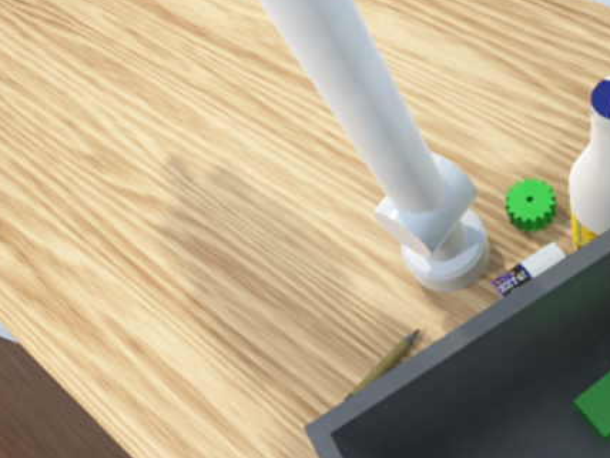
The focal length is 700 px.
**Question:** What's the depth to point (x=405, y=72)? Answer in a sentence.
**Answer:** The distance between the camera and point (x=405, y=72) comes out to 72.5cm.

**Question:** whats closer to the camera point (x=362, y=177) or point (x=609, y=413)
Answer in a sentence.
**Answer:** The nearer to the camera, of point (x=362, y=177) and point (x=609, y=413), is point (x=609, y=413).

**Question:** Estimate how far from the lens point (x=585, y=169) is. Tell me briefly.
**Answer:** Point (x=585, y=169) is at a depth of 42.7cm.

